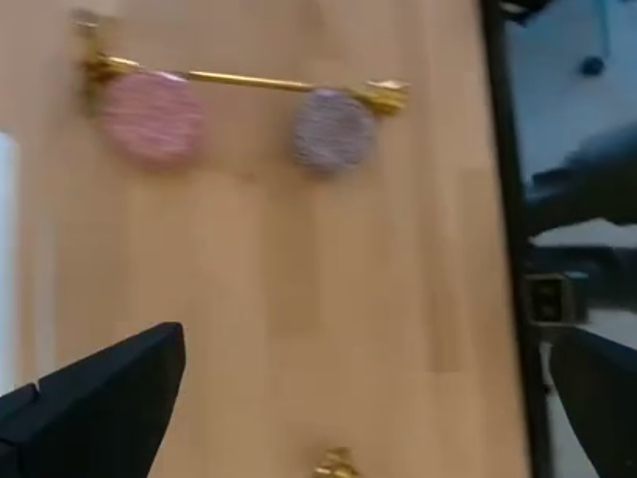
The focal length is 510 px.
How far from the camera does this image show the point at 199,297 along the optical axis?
36.5 cm

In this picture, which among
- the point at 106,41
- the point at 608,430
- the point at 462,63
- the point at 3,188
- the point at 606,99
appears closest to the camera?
the point at 608,430

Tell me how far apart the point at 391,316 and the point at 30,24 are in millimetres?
342

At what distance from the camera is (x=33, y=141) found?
1.122 feet

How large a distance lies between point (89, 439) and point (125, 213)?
1.003 feet

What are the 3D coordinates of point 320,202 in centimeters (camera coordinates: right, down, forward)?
(0.2, -2.9, 41.1)

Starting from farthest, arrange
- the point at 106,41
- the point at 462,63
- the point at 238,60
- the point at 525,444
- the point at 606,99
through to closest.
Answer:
1. the point at 606,99
2. the point at 462,63
3. the point at 525,444
4. the point at 238,60
5. the point at 106,41

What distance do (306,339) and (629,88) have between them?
6.128 ft

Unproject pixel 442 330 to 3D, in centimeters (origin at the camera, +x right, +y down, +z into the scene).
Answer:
(10.7, 7.9, 43.4)

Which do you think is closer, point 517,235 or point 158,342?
point 158,342

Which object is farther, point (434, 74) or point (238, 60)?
point (434, 74)

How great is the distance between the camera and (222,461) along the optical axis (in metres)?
0.353

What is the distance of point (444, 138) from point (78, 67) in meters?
0.304

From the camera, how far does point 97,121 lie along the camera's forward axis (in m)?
0.359

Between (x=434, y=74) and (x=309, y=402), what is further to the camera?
(x=434, y=74)

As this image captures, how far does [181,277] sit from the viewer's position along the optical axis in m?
0.363

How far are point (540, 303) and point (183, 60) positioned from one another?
0.358 m

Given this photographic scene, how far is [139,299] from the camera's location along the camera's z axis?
351 mm

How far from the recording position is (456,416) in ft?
1.399

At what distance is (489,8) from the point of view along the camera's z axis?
19.89 inches

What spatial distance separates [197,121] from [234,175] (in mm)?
56

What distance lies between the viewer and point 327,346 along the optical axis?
1.293 feet

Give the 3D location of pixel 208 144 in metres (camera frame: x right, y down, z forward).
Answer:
(-0.083, -0.071, 0.385)
